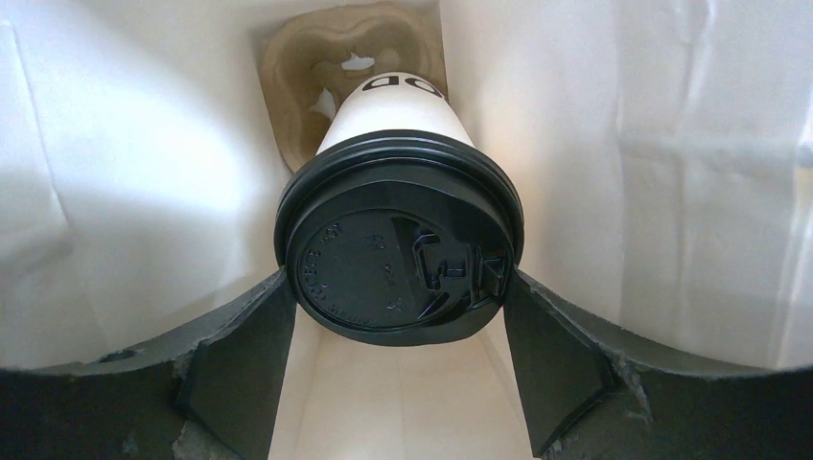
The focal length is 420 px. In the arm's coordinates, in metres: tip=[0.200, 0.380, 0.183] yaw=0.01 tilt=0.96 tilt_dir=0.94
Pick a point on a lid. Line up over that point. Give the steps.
Lid: pixel (399, 232)
Spot straight below the gripper: (400, 278)
Gap right in the image: about -0.015 m
Gap up in the image: about 0.021 m
Image right, in the arm's axes = (cos(yaw), sin(yaw)) = (cos(0.01), sin(0.01)) = (1.000, 0.010)
Image up, in the arm's axes = (-sin(yaw), cos(yaw)) = (-0.010, 1.000)
Move = gap right * image right + gap up * image up = -0.015 * (1.000, 0.010) + 0.021 * (-0.010, 1.000) = (-0.015, 0.021) m
New position = tip + move = (0.200, 0.380) + (-0.015, 0.021) = (0.185, 0.401) m
Length of the move = sqrt((-0.015)^2 + 0.021^2) = 0.026 m
Lined up before the move (within 0.02 m)? 0.026 >= 0.02, so no
